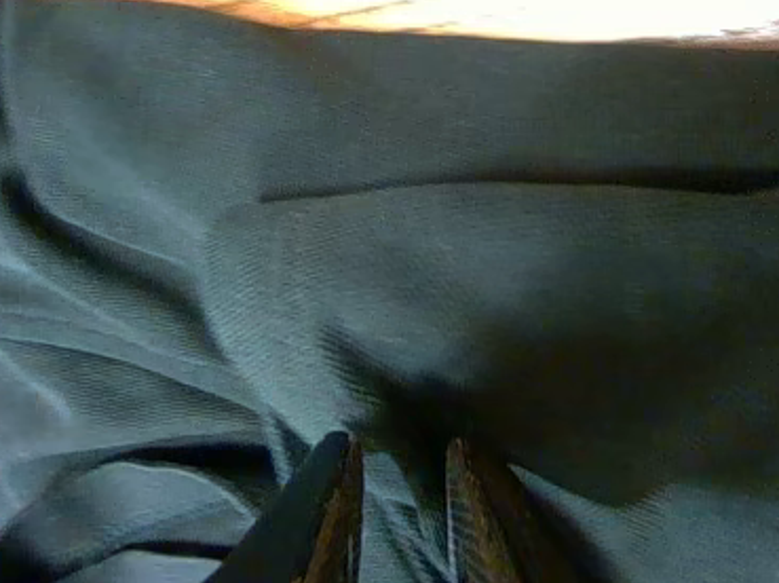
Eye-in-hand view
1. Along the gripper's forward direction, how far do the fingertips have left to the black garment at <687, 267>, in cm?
1.8
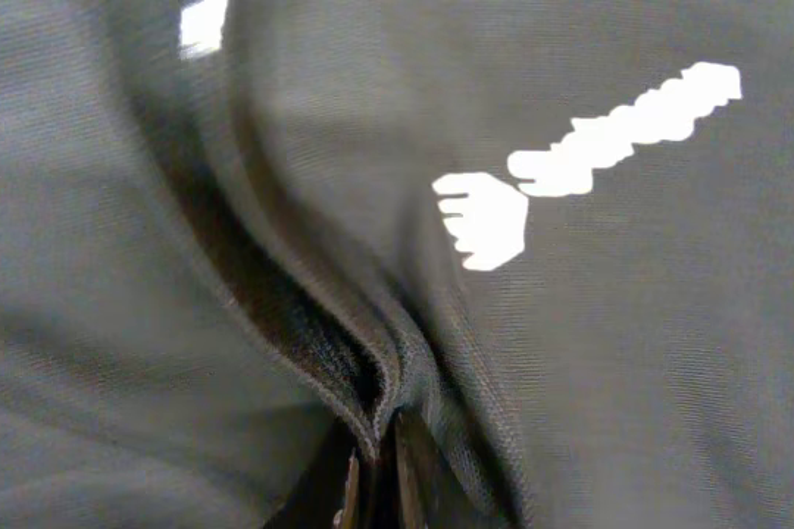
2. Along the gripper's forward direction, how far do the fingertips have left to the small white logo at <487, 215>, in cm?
3.7
